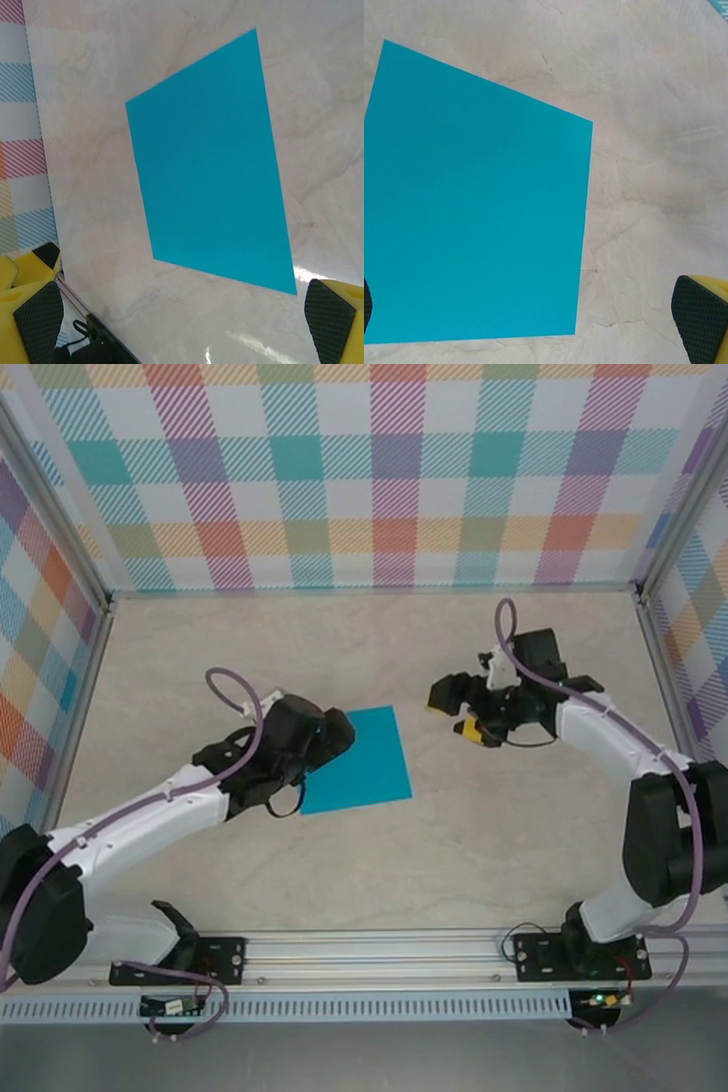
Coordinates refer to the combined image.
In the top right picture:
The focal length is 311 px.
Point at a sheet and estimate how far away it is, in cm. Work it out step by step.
Pixel: (467, 198)
Edges: (442, 340), (502, 86)
Size in pixels = √((502 − 442)² + (340 − 86)²) = 261 px
Physical size ≈ 19.7 cm
Depth = focal length × physical size / size in pixels = 311 × 19.7 / 261 = 23.5 cm
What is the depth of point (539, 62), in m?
0.281
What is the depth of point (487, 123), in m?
0.247
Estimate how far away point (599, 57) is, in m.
0.323
